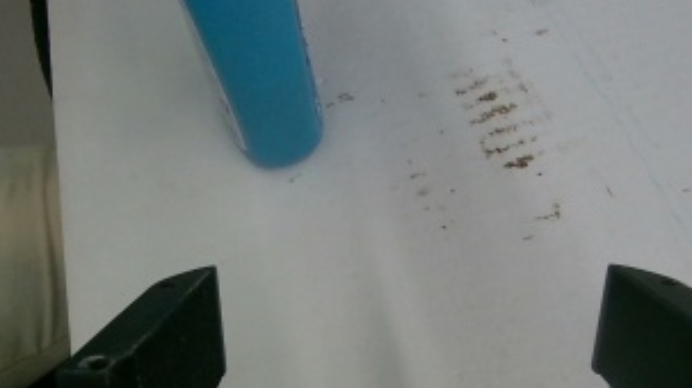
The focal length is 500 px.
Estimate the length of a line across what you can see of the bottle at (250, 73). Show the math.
Real size ≈ 4.0 cm
Edge pixels: (217, 86), (305, 53)
Apparent size = √((305 − 217)² + (86 − 53)²) = 94 px
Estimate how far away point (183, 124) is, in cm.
27.8
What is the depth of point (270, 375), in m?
0.223
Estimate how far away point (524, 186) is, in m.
0.255
